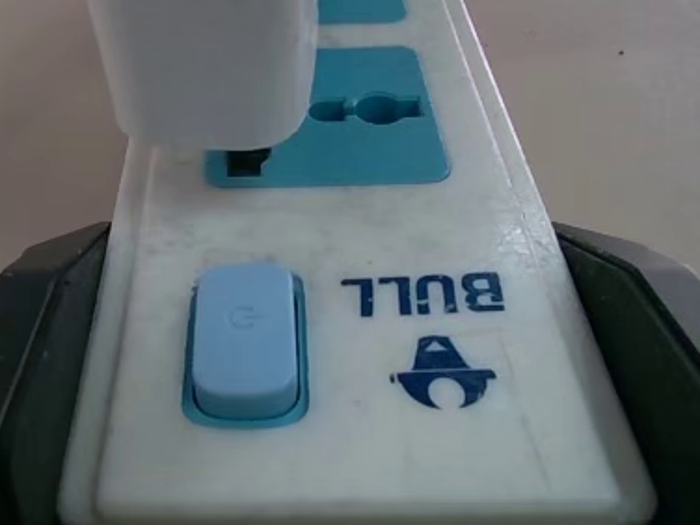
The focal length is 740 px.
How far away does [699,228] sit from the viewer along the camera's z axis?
14.6cm

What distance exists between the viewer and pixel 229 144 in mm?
85

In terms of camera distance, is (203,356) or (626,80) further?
(626,80)

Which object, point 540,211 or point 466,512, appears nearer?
point 466,512

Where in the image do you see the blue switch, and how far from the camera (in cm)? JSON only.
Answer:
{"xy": [246, 343], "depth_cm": 7.6}

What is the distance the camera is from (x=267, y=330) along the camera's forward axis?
0.078 m

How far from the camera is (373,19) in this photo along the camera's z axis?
127mm

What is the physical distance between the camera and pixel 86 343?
79mm

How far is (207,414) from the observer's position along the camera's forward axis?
0.074 m

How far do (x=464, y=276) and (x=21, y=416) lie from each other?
0.051m

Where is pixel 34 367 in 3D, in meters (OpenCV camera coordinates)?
(-0.029, 0.010, 0.065)

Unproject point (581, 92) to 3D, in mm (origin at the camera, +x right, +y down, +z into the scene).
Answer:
(52, -39, 172)

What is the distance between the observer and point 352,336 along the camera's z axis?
82 millimetres

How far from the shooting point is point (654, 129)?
0.165 metres

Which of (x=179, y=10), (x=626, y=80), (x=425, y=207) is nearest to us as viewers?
(x=179, y=10)

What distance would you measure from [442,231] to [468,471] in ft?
0.102

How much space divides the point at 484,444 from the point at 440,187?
3.6 cm

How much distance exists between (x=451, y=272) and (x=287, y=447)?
29mm
